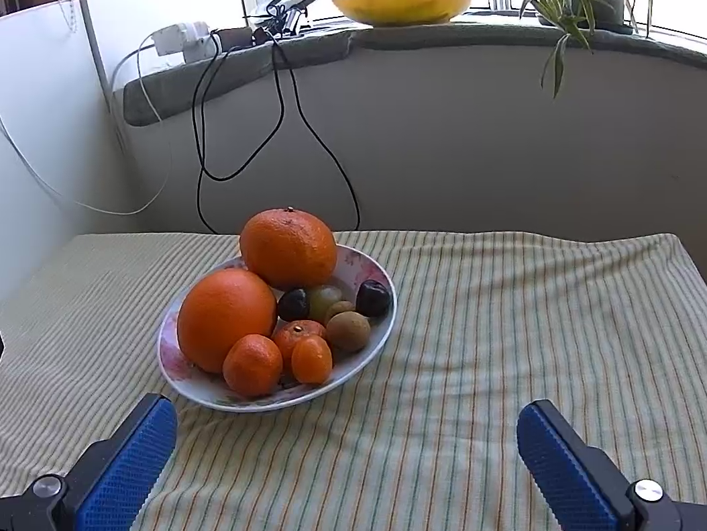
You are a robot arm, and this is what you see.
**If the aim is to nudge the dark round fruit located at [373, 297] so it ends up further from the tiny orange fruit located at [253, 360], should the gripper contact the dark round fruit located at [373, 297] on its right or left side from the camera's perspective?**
left

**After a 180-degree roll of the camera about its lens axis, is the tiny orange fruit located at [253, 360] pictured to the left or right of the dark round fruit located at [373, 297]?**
right

